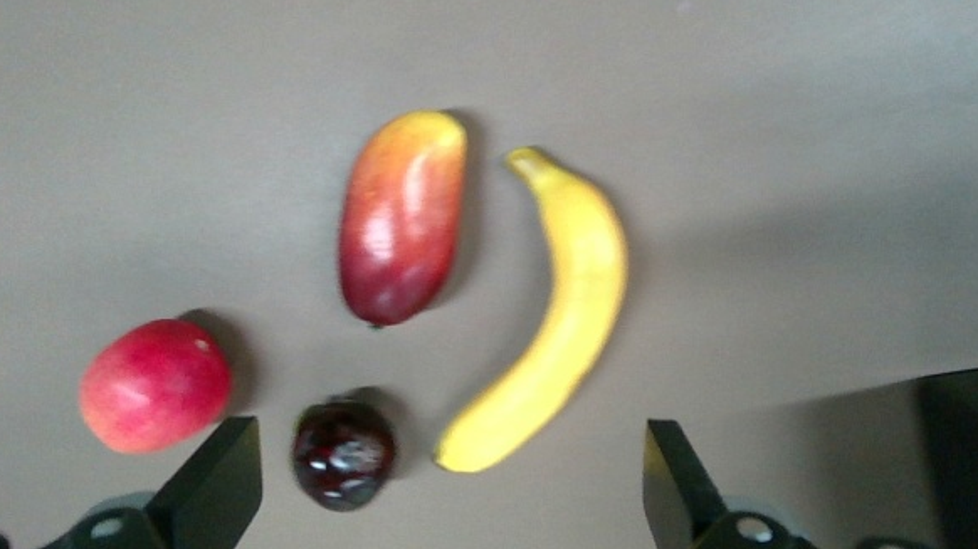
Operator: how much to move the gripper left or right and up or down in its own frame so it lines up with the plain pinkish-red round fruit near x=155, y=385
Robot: Move 18.0cm left and 5.6cm down.
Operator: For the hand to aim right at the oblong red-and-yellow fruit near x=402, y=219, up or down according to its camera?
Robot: I'd say up.
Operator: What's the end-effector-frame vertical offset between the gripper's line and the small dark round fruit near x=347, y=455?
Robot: About 9.4cm down.
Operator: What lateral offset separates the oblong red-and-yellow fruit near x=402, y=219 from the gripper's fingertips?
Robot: About 3.6cm left, I think.
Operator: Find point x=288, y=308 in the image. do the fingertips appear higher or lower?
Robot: The fingertips are lower in the image.
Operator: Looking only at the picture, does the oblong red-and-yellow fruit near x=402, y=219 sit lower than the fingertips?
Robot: No.
